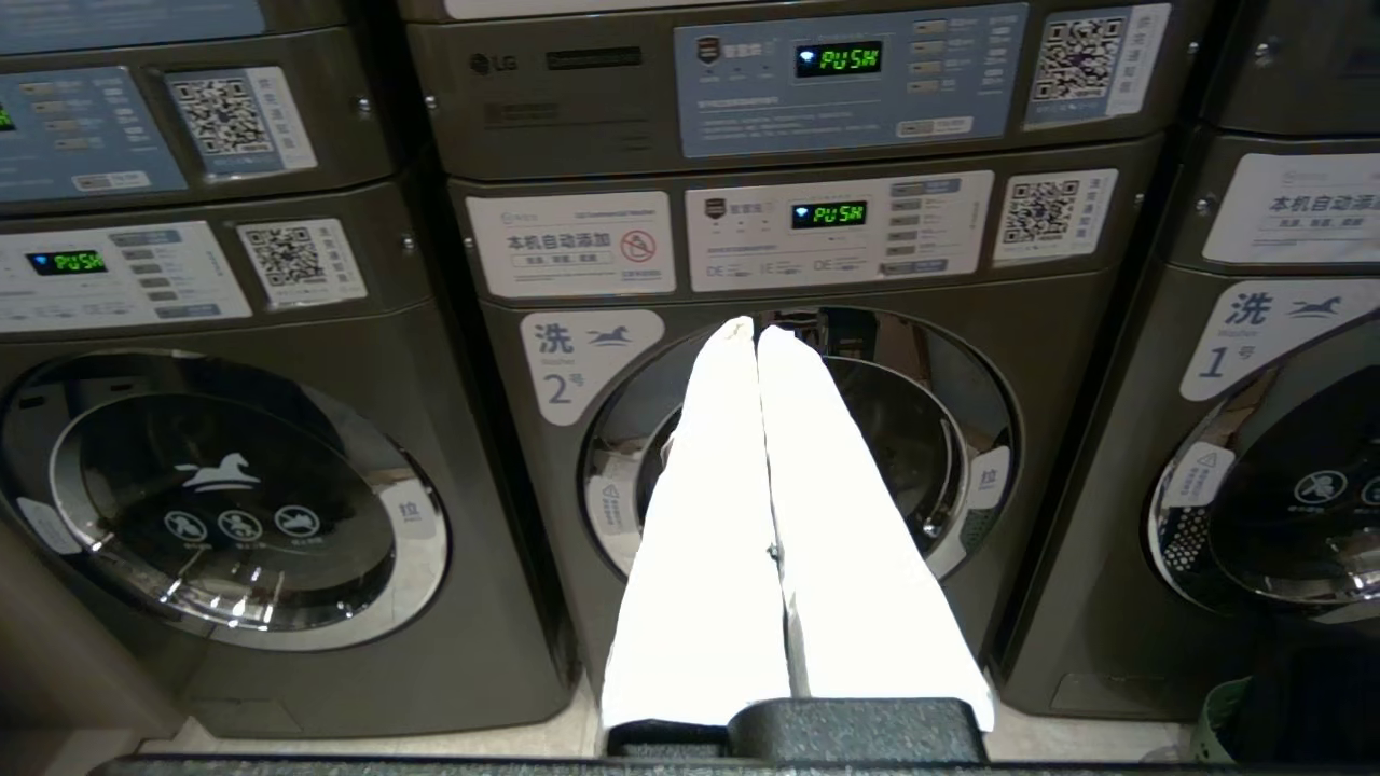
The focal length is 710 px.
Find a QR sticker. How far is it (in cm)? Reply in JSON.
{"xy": [1075, 68], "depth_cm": 58.9}
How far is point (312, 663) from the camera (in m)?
1.113
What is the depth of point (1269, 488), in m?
0.864
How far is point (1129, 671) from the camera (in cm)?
111.1
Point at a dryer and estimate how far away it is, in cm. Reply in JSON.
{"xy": [261, 497], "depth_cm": 90.7}
